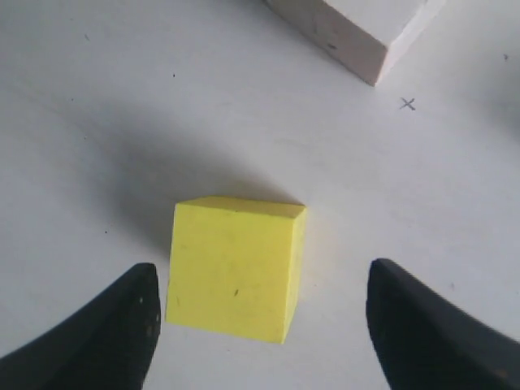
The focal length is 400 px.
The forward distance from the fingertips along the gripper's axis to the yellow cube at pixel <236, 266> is 2.5 inches.
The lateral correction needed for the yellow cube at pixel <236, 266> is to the left.
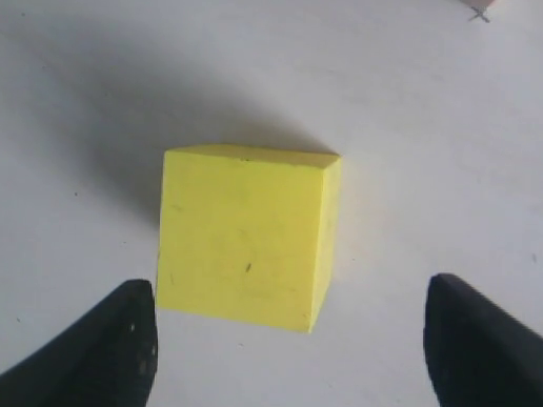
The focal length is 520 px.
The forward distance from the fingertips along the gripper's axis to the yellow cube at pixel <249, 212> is 2.6 inches.
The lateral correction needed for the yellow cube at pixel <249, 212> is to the left.
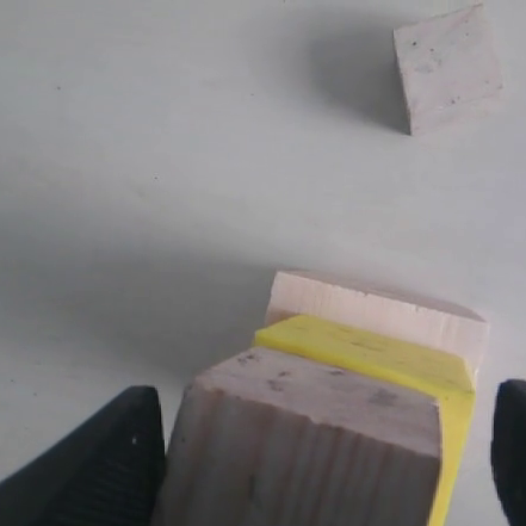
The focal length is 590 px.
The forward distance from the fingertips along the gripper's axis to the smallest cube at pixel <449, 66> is 6.3 inches.
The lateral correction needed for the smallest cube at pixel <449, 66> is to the right.
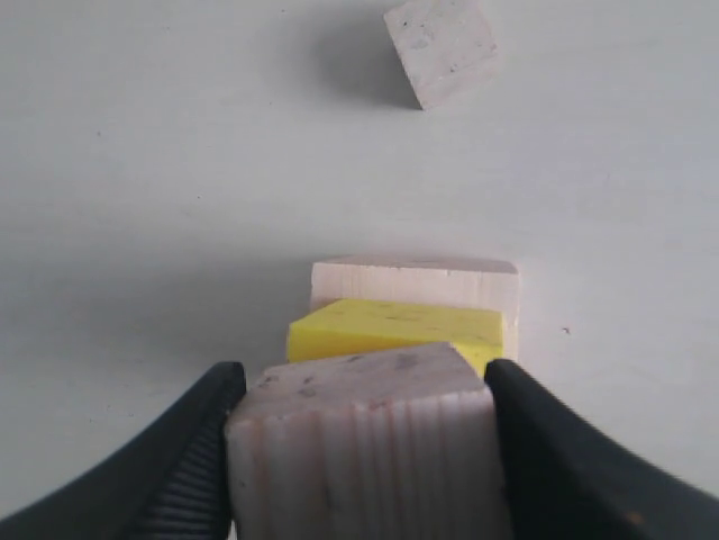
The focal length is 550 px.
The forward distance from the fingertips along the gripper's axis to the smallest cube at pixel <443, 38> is 6.2 inches.
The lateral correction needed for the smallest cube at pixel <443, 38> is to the right.
